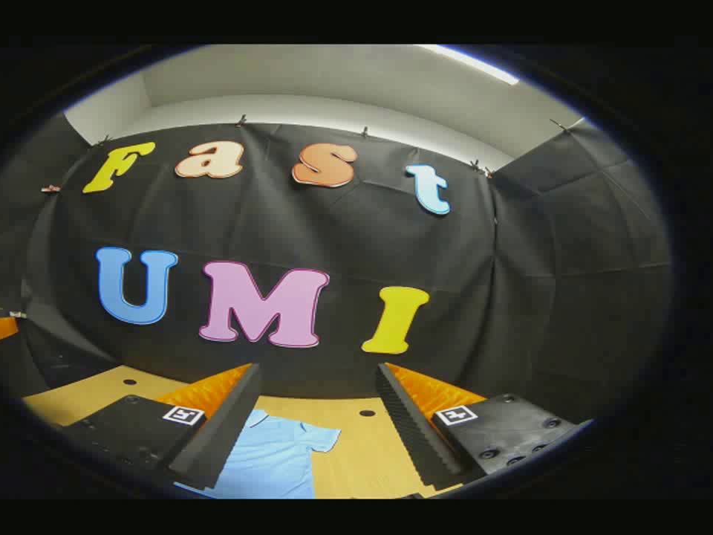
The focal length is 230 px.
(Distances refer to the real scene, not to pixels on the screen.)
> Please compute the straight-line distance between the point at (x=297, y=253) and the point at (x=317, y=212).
155 millimetres.
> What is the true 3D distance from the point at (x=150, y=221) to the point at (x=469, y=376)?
1534 millimetres.
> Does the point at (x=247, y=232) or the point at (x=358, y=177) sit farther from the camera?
The point at (x=358, y=177).
